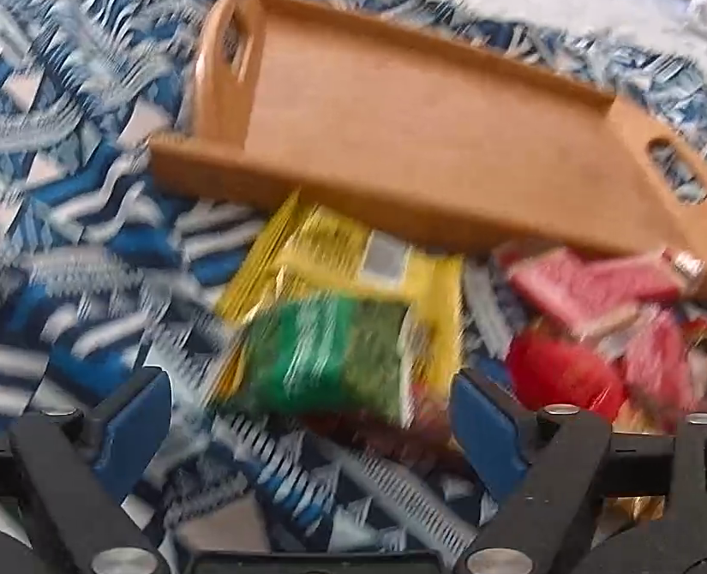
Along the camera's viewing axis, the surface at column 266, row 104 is 13.5 inches out.
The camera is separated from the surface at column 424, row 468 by 8.0 inches.
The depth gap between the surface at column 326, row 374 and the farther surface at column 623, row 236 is 6.8 inches.
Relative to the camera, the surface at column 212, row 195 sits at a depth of 10.7 inches.
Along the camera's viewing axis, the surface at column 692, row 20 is 44.6 inches out.
